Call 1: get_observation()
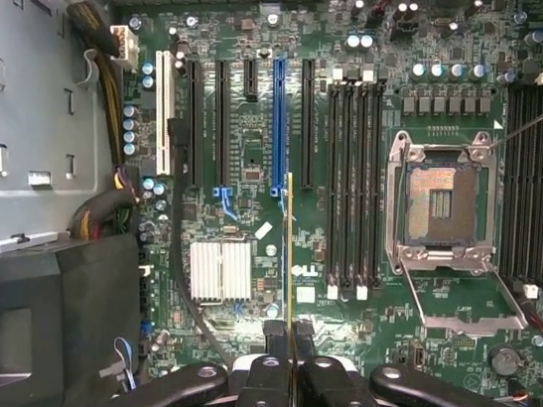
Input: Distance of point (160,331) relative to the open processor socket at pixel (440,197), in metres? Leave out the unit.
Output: 0.230
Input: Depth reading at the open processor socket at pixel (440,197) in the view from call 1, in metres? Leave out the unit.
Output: 0.281
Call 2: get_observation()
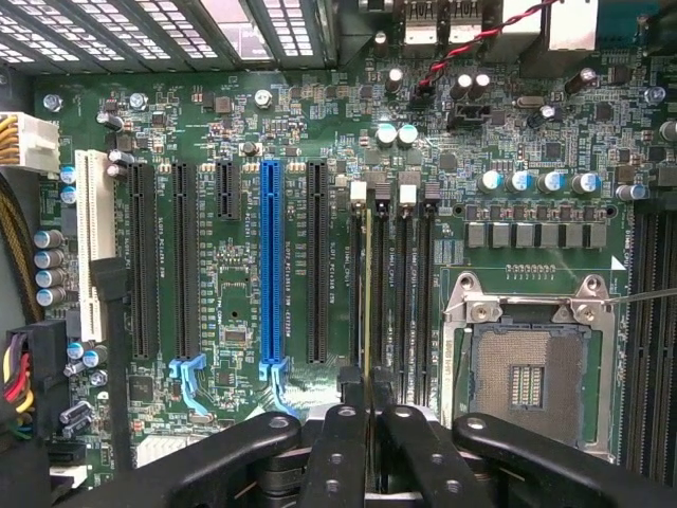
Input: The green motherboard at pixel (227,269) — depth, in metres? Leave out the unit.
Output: 0.195
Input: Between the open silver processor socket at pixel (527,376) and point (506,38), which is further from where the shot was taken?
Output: open silver processor socket at pixel (527,376)
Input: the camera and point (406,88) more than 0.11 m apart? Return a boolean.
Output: True
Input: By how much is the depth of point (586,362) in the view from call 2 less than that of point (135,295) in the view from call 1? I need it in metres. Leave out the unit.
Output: 0.076
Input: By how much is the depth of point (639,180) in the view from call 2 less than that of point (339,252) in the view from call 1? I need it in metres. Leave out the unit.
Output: 0.103
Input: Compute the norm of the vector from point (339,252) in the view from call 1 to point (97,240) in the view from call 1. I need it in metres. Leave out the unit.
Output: 0.162
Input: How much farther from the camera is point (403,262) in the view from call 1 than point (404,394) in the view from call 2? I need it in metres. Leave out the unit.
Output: 0.079
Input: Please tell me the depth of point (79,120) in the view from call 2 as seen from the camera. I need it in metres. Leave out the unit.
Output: 0.194
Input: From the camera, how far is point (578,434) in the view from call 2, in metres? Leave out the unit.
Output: 0.188
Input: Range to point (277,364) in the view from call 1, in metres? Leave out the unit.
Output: 0.109
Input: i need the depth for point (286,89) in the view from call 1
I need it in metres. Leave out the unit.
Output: 0.283
